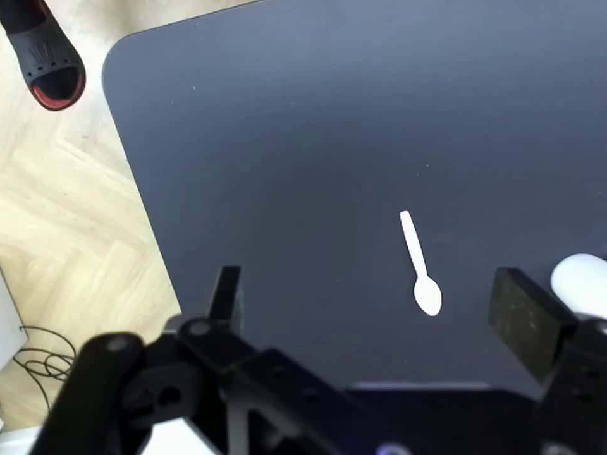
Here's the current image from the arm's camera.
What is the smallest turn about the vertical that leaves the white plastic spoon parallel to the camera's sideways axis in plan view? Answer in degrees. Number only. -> 66
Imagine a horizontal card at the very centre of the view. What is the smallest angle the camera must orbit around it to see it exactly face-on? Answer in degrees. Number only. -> 19
